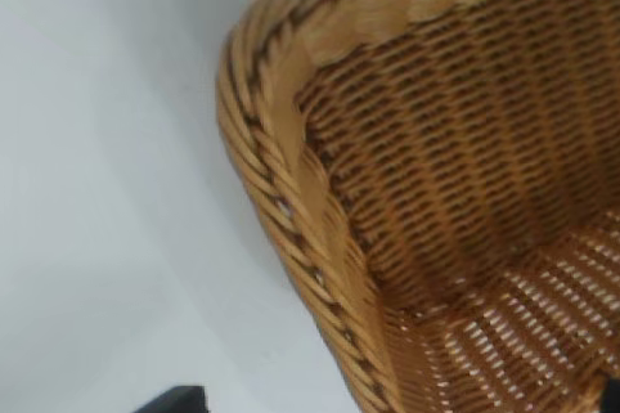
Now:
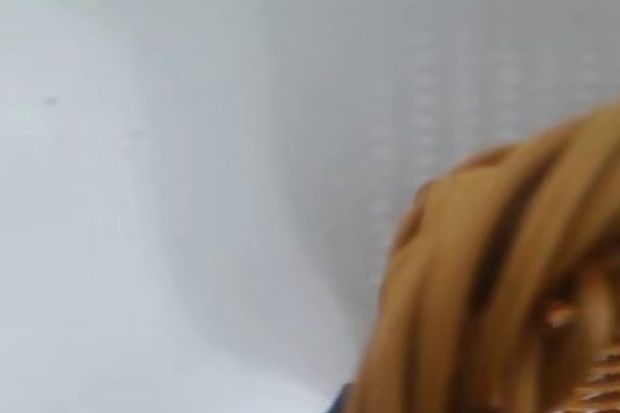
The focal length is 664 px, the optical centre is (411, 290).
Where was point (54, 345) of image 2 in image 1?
[110, 189]
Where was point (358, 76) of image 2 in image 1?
out of view
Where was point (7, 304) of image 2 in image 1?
[73, 160]
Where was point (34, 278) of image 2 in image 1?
[88, 138]
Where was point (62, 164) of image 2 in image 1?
[93, 48]
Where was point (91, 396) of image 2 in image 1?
[143, 227]
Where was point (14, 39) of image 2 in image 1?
out of view
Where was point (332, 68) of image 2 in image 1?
out of view
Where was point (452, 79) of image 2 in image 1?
out of view
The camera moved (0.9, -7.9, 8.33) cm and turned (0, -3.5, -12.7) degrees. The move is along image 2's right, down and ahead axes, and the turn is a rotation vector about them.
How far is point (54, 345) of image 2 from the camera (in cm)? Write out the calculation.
Same point in image 1: (110, 189)
Lens distortion: small
With the camera's turn undone = (110, 189) rotated by (0, 3.5, 12.7) degrees = (186, 134)
Shift in y = 134 - 345 = -211 px
Pixels from centre = 134 - 290 = -156 px
Depth = (focal length * move down - pixels from centre * move ahead) / shift = (664 * (-7.9) - (-156) * 8.33) / (-211) = (-5245.6 - (-1299.48)) / (-211) = -3946.12 / (-211) = 18.7 cm
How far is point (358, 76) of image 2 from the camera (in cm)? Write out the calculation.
Same point in image 1: out of view, so can't triangulate
Depth by eye ~ 17.9 cm
